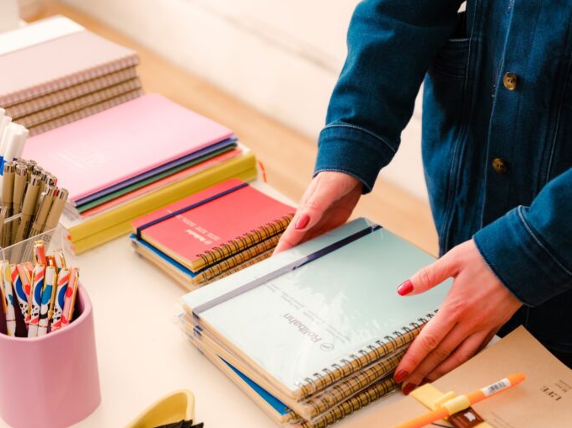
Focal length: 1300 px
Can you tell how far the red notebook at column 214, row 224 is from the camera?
1.22 metres

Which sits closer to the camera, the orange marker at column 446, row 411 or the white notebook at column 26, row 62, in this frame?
the orange marker

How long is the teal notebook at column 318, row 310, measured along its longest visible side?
0.20 metres

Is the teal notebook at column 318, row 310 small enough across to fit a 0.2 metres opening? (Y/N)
Y

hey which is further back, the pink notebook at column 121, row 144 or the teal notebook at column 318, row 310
the pink notebook

